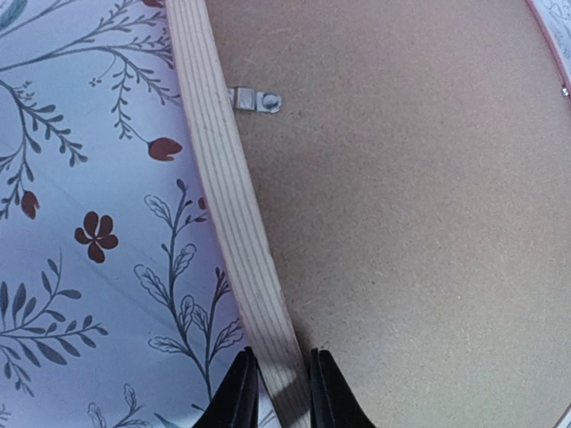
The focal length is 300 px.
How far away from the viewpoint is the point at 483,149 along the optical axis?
0.413ft

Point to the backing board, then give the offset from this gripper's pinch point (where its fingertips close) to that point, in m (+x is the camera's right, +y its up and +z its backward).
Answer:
[401,223], offset (0.046, 0.047, -0.019)

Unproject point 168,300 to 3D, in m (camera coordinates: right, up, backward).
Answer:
(-0.040, -0.031, -0.098)

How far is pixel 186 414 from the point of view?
0.312 ft

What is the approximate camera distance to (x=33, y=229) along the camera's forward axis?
0.280ft

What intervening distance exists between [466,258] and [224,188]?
0.11 m

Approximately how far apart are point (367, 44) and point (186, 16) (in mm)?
76

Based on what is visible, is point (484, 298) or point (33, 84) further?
point (484, 298)

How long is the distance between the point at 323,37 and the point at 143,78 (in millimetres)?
75

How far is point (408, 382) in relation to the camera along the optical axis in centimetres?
11.2

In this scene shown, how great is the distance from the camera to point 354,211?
4.31 inches

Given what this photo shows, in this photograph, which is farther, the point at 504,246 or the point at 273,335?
the point at 504,246

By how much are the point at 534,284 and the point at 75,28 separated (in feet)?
0.87

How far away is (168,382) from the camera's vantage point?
95mm

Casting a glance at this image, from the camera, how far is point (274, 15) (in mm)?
109

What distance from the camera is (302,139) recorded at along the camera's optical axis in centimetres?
10.7

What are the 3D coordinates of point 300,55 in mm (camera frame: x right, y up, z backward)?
(7, 61, -110)
